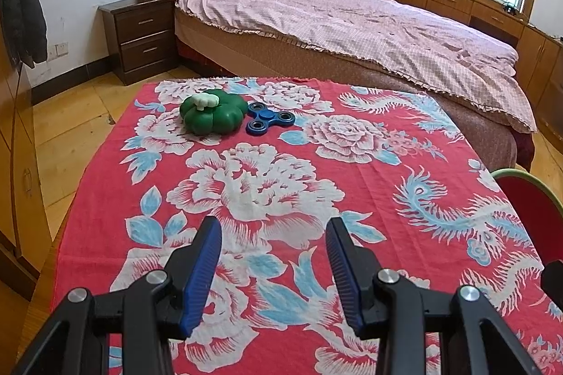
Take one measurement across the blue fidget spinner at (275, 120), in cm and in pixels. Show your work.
True span ≈ 5.5 cm
Edges: (255, 118), (294, 123)
Apparent span = √((294 − 255)² + (123 − 118)²) = 39 px
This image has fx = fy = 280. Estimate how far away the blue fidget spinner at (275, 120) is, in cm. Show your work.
Distance from the camera = focal length × true span / apparent span = 280 × 5.5 / 39 = 39.5 cm
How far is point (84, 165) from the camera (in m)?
1.035
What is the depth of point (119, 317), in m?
0.061
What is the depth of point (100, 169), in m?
0.300
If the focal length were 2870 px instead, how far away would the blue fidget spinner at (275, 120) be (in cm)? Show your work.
Distance from the camera = focal length × true span / apparent span = 2870 × 5.5 / 39 = 404.7 cm
